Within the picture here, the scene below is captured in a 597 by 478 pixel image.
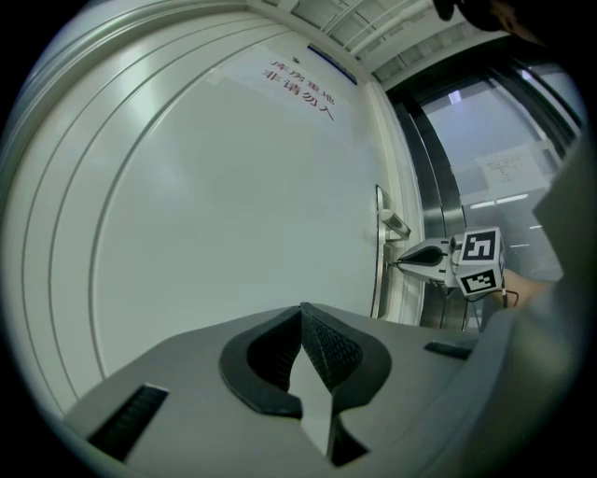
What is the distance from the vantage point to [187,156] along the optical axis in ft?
0.38

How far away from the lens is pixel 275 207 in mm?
170

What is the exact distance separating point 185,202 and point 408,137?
1.09m

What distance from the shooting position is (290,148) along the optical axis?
0.19m

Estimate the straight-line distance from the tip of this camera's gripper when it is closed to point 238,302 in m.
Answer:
0.08

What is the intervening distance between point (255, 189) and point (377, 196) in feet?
0.98

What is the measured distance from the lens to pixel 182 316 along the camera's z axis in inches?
4.01

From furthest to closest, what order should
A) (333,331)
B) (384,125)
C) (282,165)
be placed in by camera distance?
(384,125)
(282,165)
(333,331)

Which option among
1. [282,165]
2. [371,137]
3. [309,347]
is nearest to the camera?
[309,347]

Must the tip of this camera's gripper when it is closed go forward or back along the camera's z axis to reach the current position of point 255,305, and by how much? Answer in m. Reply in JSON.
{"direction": "forward", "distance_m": 0.034}

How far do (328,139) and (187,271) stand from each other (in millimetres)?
314

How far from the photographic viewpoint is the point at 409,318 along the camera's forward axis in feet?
0.95

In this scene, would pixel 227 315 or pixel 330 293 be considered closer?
pixel 227 315

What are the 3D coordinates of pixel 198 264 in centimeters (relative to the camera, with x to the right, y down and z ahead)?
(-10.0, 2.6, 11.8)

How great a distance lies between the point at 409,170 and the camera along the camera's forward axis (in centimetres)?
39.7

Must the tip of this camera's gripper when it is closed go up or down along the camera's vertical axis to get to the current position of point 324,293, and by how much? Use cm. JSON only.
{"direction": "down", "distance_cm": 2.9}

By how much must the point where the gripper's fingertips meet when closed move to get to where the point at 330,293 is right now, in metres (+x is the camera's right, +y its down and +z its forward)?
(0.039, 0.032, 0.095)

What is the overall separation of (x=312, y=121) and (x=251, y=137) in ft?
0.47

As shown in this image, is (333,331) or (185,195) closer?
(333,331)

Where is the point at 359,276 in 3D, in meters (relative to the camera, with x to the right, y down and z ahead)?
(0.111, 0.073, 0.248)

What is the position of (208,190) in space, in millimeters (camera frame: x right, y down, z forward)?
(-97, -50, 129)

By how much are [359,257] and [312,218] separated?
0.416 ft

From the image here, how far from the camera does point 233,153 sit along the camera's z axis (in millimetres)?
146

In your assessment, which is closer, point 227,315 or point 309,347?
point 309,347

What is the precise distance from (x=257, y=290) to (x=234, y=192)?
113 millimetres

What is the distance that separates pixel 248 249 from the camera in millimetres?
148

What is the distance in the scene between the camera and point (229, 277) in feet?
0.44
